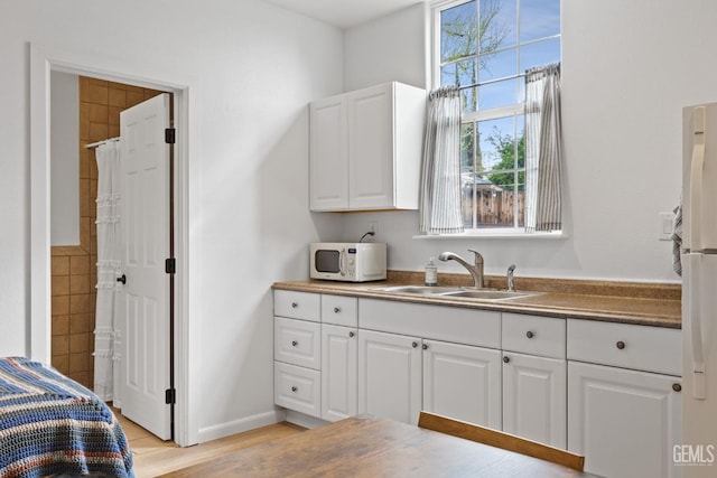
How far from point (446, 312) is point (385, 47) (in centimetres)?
206

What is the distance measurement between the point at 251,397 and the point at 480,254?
168 cm

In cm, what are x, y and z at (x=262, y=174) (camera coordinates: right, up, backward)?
(-61, 42, -379)

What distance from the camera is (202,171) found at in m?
3.46

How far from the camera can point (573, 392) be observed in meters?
2.37

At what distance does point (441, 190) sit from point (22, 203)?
2251 millimetres

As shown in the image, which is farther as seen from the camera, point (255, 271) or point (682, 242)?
point (255, 271)

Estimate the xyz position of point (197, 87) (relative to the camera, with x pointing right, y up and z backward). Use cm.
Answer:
(-93, 88, -343)

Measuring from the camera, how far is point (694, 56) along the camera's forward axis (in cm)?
269

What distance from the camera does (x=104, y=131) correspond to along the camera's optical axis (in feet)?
14.8

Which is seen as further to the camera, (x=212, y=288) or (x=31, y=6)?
(x=212, y=288)

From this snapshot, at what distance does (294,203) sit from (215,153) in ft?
2.18

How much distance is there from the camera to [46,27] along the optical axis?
9.37 ft

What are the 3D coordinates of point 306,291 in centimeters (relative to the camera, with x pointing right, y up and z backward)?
(-32, -32, -359)

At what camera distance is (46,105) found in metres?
2.84

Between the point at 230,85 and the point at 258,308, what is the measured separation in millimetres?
1394

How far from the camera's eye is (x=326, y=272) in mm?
3896

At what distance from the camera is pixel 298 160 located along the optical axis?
400cm

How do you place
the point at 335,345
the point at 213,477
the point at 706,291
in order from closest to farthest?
the point at 213,477 < the point at 706,291 < the point at 335,345

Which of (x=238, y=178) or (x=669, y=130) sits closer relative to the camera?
(x=669, y=130)

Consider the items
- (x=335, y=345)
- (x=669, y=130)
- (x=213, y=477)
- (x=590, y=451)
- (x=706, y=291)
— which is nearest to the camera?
(x=213, y=477)

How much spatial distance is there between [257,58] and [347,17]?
74cm

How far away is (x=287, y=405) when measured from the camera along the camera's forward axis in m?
3.72
